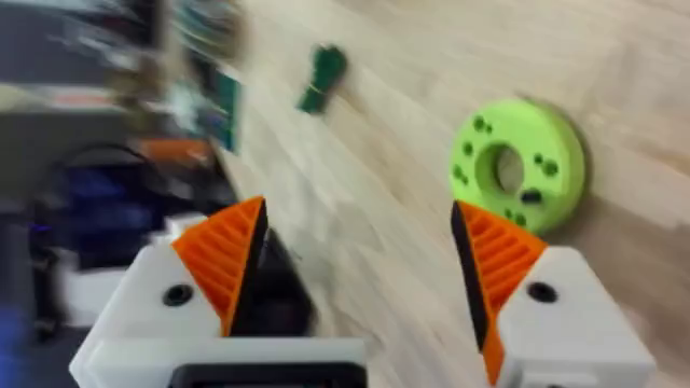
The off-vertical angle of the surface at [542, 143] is 89 degrees.
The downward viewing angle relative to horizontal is 30 degrees.
